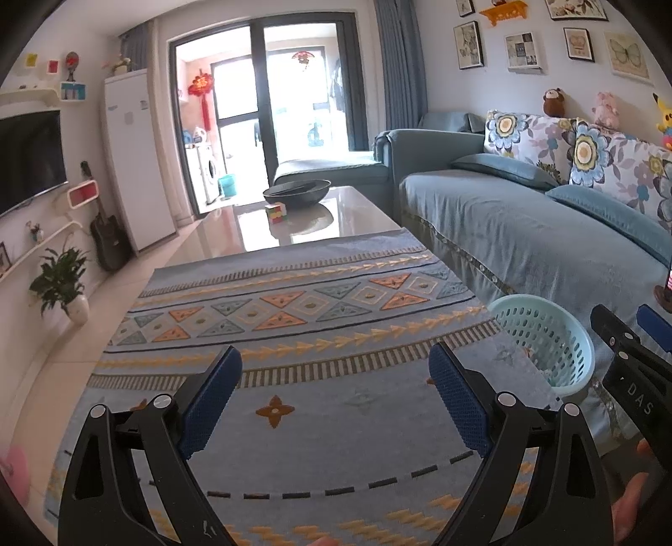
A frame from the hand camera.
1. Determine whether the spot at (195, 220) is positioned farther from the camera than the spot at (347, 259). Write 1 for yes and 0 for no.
1
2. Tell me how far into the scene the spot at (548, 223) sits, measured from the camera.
Roughly 0.574 m.
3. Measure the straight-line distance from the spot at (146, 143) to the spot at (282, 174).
Roughly 1.408 m.
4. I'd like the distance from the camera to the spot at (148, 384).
Roughly 0.283 m.
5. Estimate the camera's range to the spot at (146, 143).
Roughly 1.570 m.
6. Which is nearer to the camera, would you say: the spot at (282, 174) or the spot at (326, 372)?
The spot at (326, 372).
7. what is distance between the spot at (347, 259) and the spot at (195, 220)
Roughly 2.601 m.
